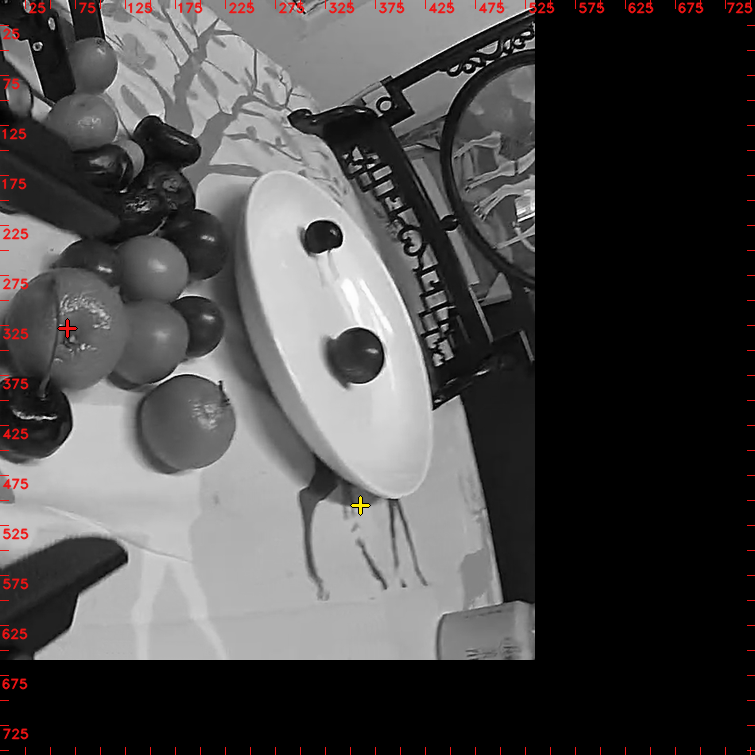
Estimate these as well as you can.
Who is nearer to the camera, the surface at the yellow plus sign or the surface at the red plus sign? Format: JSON {"value": "surface at the red plus sign"}
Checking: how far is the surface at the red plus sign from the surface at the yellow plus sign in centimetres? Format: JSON {"value_cm": 24.6}
